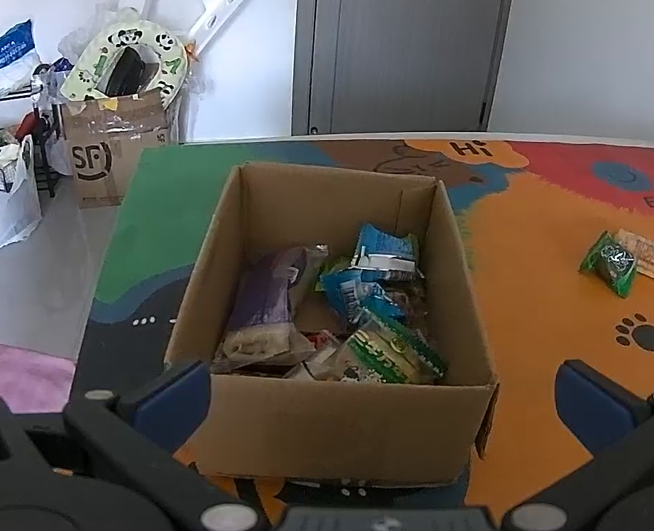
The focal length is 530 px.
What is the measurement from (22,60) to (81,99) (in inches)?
16.46

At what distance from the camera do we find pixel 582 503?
6.1 centimetres

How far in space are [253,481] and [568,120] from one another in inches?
66.43

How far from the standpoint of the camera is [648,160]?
0.70m

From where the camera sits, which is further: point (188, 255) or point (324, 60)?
point (324, 60)

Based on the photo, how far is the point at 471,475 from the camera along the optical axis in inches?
11.61

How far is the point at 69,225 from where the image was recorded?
174.2cm

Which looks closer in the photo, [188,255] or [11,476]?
[11,476]

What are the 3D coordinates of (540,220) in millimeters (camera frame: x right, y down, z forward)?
(229, -48, 535)

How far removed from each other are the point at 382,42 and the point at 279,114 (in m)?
0.50

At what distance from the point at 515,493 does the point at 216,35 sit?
1.91 metres

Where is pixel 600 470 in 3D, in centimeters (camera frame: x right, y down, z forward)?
(4.0, 3.2, 6.8)

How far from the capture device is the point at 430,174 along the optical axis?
609 mm

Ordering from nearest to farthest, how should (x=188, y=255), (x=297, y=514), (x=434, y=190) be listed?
1. (x=297, y=514)
2. (x=434, y=190)
3. (x=188, y=255)

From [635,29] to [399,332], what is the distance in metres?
1.40

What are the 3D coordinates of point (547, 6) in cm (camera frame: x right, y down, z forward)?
(78.0, -93.9, 162.8)

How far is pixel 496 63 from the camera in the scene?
6.712 feet

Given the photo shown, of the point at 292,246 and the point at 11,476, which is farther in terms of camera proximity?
the point at 292,246

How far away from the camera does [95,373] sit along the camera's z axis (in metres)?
0.34

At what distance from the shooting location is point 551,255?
1.587 ft

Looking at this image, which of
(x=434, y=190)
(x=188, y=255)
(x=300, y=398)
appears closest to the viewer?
(x=300, y=398)

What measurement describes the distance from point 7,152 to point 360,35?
1.38m

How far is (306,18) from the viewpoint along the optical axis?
6.041ft
